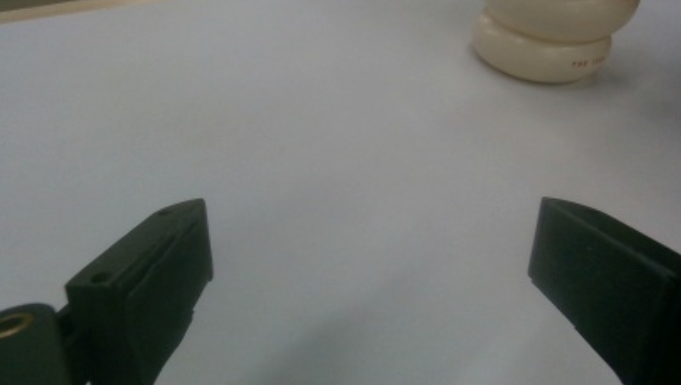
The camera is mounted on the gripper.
- the point at (466,329) distance from lens: 6 inches
- the point at (119,107) observed depth: 9 inches
- which farther the point at (579,358) vs the point at (292,92): The point at (292,92)
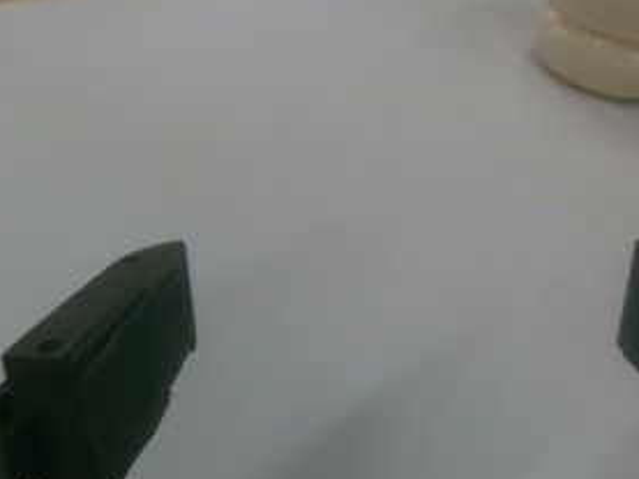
- the point at (626,245) distance from lens: 8 inches
- the point at (24,137) observed depth: 10 inches
- which farther the point at (70,309) vs the point at (303,233): The point at (303,233)
